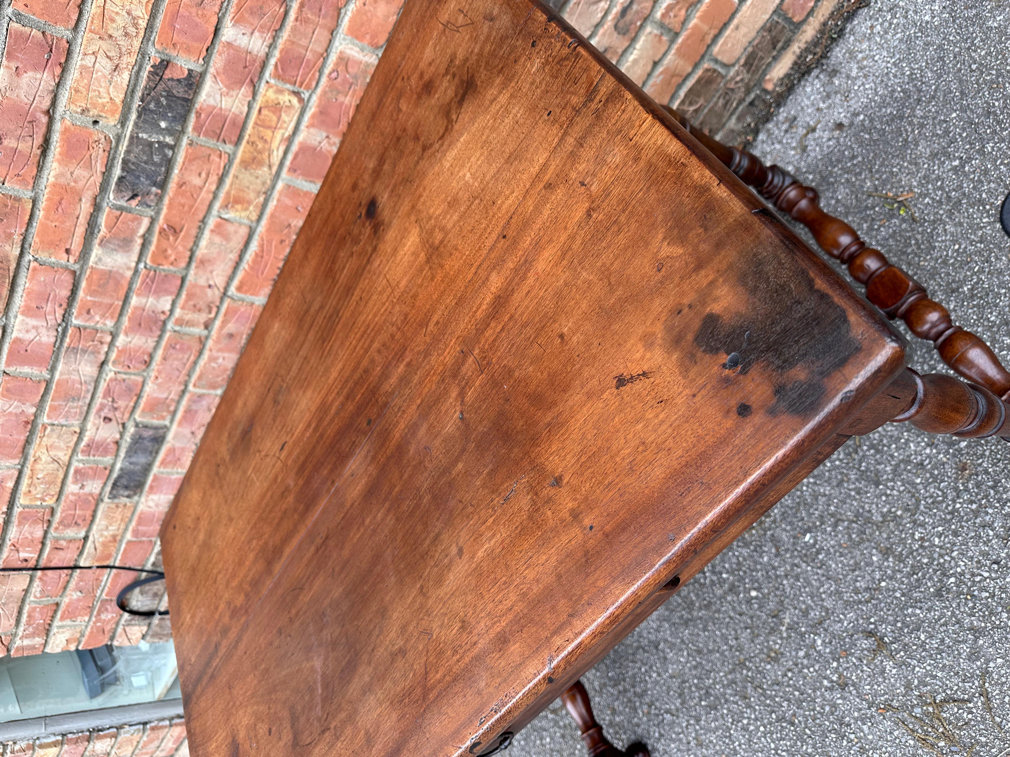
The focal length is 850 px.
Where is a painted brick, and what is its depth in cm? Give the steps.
Pixel: (71, 192)
Endpoints: (53, 257), (87, 129)
Size in pixels = √((87 - 53)² + (257 - 129)²) = 132 px
Physical size ≈ 19.3 cm
Depth = focal length × physical size / size in pixels = 850 × 19.3 / 132 = 124.3 cm
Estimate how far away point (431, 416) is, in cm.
93.8
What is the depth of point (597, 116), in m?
0.83
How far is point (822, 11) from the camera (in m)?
1.49
